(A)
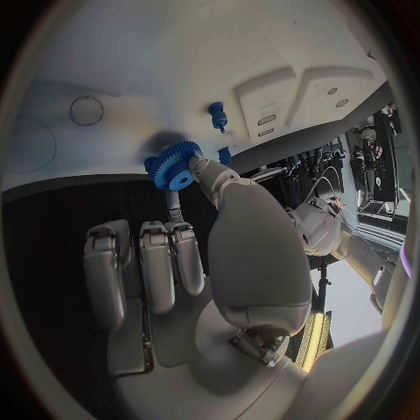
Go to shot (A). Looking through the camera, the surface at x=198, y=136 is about 133 mm away.
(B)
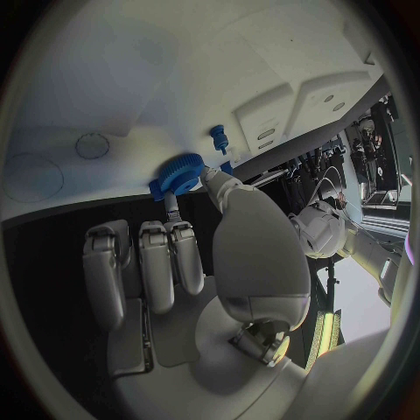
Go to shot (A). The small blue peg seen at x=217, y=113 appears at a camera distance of 90 mm.
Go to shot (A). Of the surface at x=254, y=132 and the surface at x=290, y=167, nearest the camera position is the surface at x=254, y=132.
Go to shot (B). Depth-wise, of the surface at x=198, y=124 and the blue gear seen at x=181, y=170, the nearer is the surface at x=198, y=124.
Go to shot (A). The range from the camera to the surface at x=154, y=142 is 114 mm.
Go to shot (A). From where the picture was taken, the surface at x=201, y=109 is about 91 mm away.
